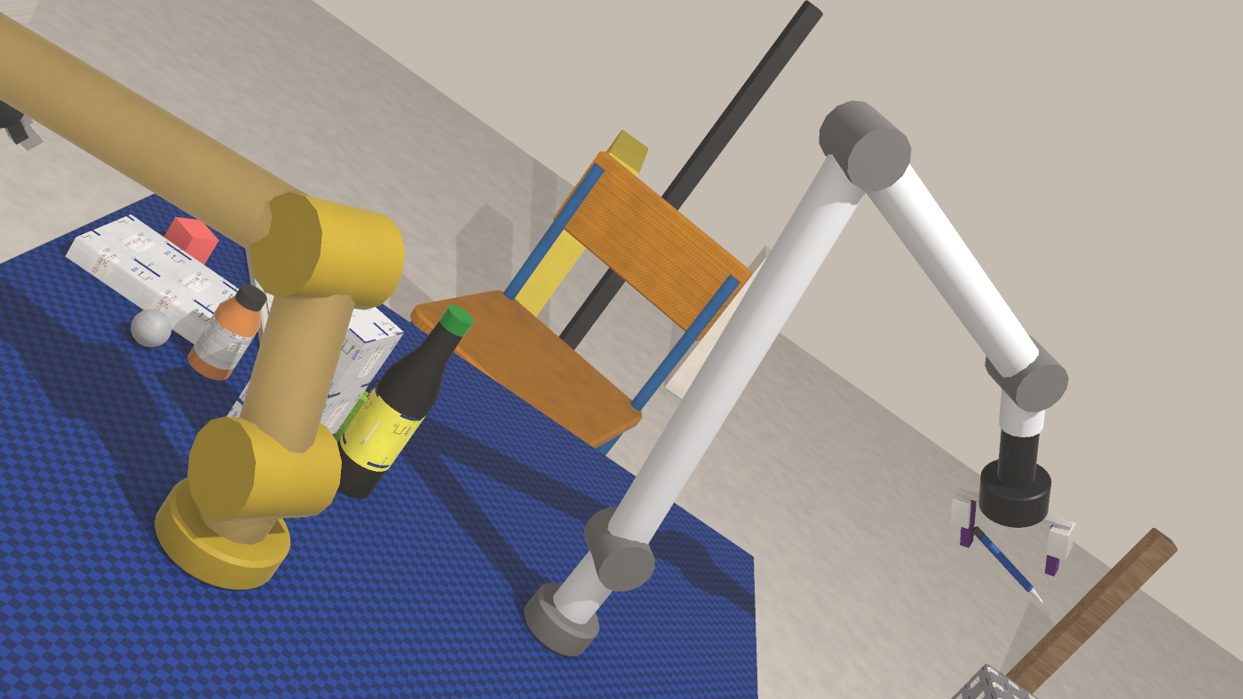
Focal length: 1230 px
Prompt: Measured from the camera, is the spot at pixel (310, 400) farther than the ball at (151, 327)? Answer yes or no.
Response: no

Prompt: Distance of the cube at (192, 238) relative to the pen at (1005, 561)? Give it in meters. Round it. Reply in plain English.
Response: Measured in 3D, the distance from the pen at (1005, 561) to the cube at (192, 238) is 1.0 m.

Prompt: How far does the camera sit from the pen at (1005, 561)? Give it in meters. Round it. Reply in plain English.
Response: The pen at (1005, 561) lies at roughly 1.5 m from the camera.

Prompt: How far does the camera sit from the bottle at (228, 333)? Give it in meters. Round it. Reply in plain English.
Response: The depth of the bottle at (228, 333) is 1.3 m.

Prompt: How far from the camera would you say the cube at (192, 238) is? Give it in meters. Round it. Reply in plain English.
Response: Looking through the camera, the cube at (192, 238) is about 1.5 m away.

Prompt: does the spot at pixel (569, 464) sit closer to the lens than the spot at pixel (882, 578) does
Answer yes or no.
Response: yes

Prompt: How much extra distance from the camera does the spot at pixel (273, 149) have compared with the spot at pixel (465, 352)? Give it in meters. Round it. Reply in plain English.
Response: Subtracting the depth of the spot at pixel (465, 352) from that of the spot at pixel (273, 149) gives 1.5 m.

